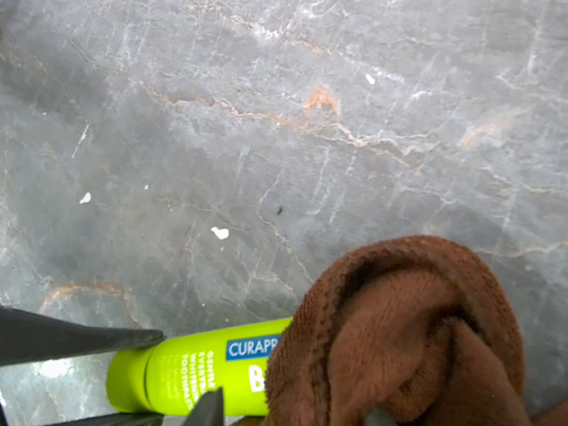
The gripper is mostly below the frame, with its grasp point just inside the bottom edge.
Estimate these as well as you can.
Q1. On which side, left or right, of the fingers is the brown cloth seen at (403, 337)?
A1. Right

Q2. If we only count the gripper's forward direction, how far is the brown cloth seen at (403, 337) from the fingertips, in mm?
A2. 8 millimetres

